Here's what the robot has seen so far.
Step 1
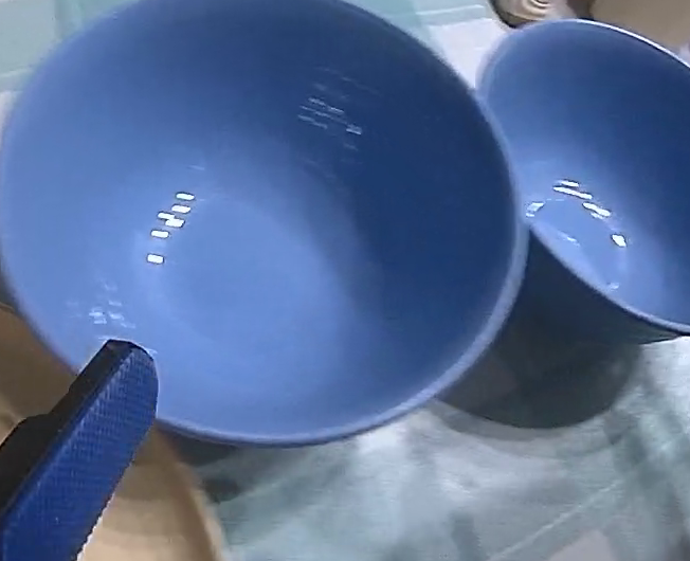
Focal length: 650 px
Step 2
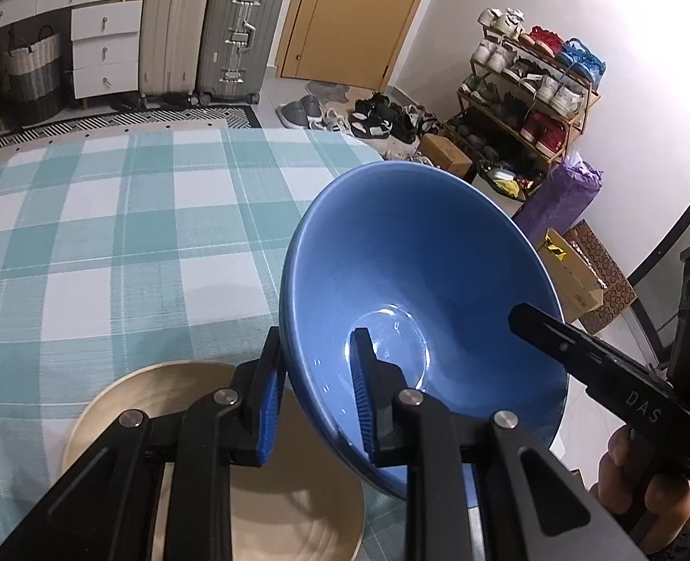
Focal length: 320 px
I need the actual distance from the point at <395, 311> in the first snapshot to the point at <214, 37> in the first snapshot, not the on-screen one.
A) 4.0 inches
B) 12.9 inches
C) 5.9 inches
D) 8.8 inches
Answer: C
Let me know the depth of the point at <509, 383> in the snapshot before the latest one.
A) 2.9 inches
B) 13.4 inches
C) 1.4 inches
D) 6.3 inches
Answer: B
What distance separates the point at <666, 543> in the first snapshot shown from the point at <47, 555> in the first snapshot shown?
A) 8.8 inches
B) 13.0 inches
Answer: B
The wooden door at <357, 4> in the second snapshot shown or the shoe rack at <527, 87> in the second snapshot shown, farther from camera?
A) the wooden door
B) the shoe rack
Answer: A
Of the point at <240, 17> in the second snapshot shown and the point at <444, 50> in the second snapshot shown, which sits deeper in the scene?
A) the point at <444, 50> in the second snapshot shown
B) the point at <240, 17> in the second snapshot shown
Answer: A
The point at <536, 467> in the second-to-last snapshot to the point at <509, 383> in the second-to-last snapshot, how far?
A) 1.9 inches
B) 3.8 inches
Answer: A
